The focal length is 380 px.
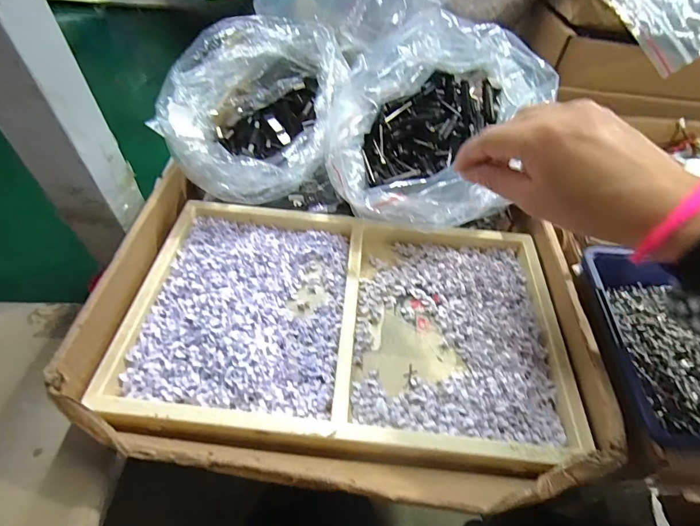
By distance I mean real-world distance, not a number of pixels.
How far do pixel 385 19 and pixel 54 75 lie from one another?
0.344 metres

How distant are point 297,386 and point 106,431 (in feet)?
0.373

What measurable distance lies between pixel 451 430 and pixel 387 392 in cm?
4.8

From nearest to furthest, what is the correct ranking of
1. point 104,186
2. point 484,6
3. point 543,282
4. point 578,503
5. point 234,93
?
point 104,186 < point 543,282 < point 234,93 < point 484,6 < point 578,503

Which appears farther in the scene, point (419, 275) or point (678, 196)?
point (419, 275)

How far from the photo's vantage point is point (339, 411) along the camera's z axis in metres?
0.244

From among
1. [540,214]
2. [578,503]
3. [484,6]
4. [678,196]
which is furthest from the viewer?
[578,503]

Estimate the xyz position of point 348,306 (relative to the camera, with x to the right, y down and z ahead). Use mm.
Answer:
(-1, 34, 291)

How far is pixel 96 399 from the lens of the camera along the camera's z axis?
0.230 metres

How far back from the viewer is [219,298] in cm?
28.7

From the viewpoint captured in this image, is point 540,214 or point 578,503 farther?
point 578,503

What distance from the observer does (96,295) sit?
24.7cm

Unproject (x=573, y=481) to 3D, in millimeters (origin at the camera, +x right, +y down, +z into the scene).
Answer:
(131, 128, 222)

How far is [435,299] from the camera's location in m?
0.323

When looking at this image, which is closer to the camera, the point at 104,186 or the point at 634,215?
the point at 634,215

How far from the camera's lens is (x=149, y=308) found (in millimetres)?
285

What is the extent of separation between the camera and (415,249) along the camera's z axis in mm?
354

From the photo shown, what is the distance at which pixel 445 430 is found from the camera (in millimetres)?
252

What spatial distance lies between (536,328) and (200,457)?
25.3 cm

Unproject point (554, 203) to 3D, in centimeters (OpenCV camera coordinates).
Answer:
(11.6, -3.4, 21.6)

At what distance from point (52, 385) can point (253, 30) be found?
34.4cm

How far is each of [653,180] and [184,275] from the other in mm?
313

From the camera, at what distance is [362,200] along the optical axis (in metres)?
0.313
